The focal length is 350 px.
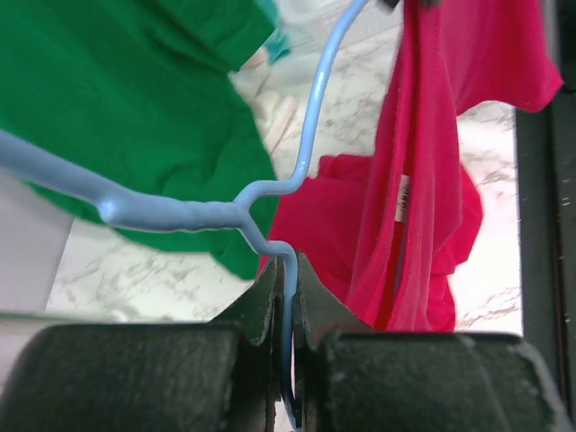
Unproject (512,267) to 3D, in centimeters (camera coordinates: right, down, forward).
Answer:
(22.8, 5.2, 36.4)

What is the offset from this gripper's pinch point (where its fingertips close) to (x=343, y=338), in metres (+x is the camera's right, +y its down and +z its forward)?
(0.006, -0.007, -0.116)

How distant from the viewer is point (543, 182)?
0.384 meters

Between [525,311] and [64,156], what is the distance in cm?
55.0

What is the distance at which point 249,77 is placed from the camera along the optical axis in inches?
21.15

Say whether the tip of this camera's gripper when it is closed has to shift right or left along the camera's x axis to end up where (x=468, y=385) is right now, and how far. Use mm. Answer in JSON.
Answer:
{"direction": "right", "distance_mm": 17}

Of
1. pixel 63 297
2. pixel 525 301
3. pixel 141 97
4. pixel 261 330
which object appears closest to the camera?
pixel 261 330

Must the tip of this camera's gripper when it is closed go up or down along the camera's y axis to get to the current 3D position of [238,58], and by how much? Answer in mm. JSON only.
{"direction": "up", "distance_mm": 174}

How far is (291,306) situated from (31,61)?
39.5cm

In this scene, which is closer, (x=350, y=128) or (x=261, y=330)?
(x=261, y=330)

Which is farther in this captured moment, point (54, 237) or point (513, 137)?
point (54, 237)

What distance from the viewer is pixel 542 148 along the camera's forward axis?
15.53 inches

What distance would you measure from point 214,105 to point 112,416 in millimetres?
445

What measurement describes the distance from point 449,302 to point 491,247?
0.262 feet

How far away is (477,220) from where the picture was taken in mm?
373

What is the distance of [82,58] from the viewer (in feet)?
1.109

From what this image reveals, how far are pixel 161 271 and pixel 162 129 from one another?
21.8 cm

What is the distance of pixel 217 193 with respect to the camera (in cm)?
51.8

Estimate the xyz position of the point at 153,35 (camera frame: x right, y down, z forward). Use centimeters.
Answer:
(-12.5, -16.2, 31.1)

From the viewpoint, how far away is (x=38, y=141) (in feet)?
1.341

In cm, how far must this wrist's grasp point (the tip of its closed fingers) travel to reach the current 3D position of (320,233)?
28.4

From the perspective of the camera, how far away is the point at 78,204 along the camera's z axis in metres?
0.506

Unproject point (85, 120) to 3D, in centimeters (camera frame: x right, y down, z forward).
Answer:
(-24.3, -11.4, 40.8)

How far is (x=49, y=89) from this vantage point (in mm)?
370

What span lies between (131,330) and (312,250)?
1.345ft

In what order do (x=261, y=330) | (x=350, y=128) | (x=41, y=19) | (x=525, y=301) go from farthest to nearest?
1. (x=350, y=128)
2. (x=525, y=301)
3. (x=41, y=19)
4. (x=261, y=330)

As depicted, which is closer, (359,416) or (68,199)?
(359,416)
